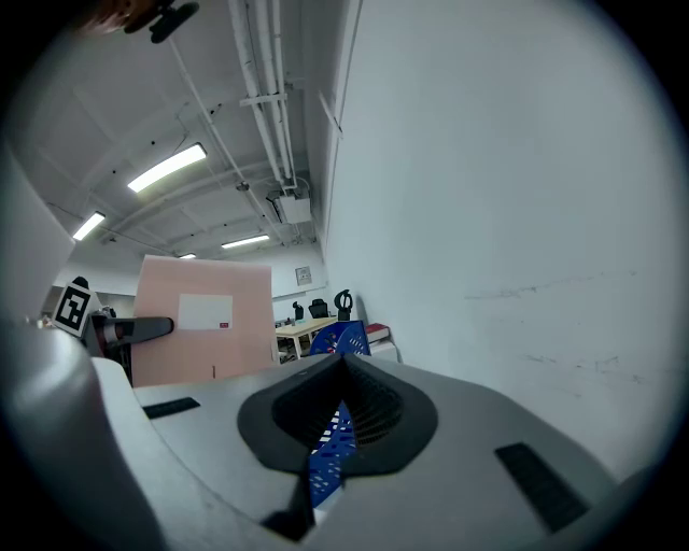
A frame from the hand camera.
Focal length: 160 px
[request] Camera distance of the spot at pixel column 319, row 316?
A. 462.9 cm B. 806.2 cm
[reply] A
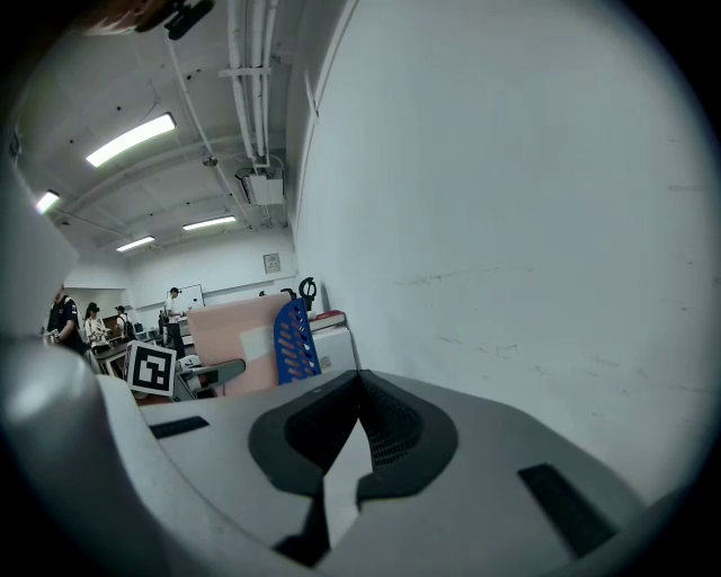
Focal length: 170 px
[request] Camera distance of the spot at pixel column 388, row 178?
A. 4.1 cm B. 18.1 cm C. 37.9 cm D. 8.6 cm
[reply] C
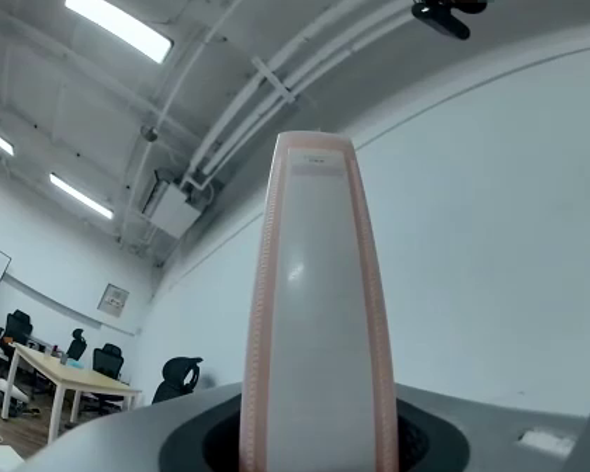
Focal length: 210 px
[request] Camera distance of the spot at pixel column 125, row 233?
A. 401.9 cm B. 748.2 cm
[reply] A
